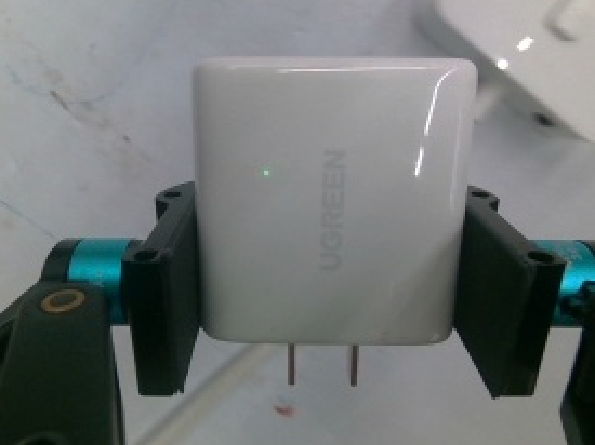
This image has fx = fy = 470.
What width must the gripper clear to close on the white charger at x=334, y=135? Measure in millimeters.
49 mm.
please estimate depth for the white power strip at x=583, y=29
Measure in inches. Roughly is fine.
6 in.
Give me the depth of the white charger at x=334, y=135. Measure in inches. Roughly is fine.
3 in.
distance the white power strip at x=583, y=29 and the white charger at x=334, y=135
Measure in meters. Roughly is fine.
0.13 m.
